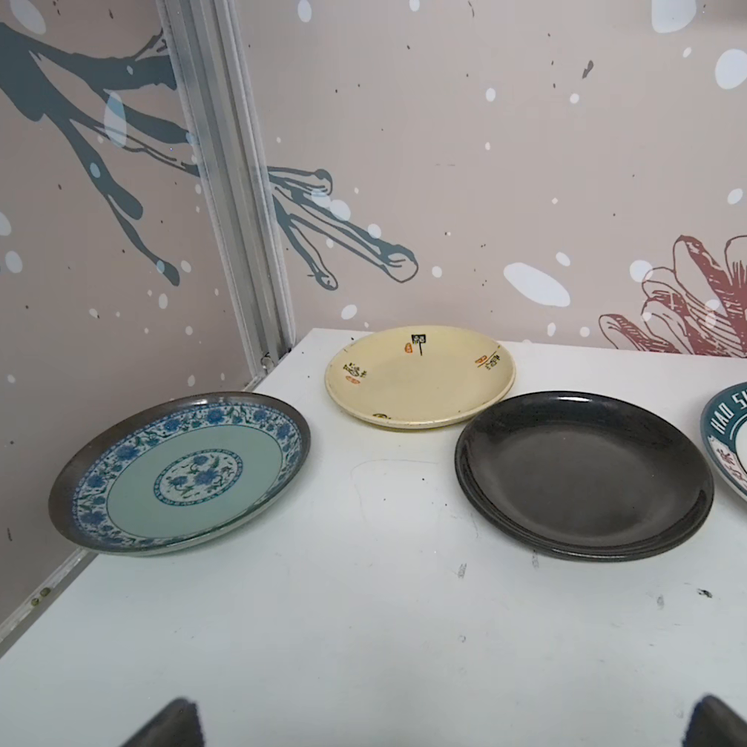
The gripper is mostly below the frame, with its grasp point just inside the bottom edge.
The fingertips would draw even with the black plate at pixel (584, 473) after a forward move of 20.1 cm.
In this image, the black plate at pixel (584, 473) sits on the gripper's right.
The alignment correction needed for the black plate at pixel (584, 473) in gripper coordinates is 9.1 cm to the right and 6.9 cm down.
